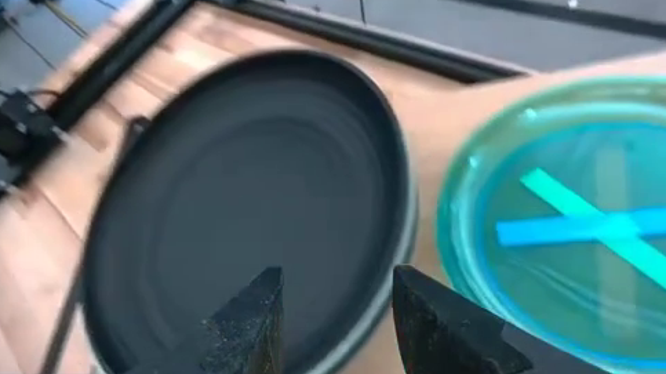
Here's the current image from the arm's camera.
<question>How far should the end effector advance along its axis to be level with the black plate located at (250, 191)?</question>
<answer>Roughly 5.5 inches.</answer>
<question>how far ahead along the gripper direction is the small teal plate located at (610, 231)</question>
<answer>Roughly 3.6 inches.</answer>
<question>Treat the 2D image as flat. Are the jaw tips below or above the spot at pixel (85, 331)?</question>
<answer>Above.</answer>
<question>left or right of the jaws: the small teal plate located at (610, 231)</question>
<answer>Right.</answer>
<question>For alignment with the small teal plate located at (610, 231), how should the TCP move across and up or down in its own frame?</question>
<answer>Right: 5.1 inches, then down: 1.0 inches.</answer>
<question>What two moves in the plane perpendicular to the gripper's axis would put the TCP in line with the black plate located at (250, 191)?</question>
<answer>Left: 1.6 inches, then down: 0.9 inches.</answer>
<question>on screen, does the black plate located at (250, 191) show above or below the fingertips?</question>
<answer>Above.</answer>
